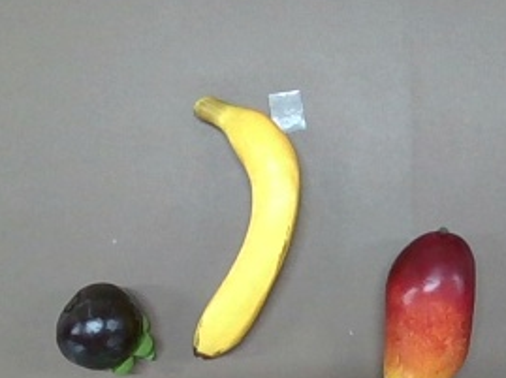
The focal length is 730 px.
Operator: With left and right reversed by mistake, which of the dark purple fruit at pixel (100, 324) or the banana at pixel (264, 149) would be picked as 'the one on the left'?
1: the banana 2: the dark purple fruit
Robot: 1
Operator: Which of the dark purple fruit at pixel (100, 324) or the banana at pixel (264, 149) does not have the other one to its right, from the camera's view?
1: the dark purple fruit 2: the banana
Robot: 2
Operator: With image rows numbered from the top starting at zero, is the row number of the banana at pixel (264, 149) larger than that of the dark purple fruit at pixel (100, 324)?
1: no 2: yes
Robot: 1
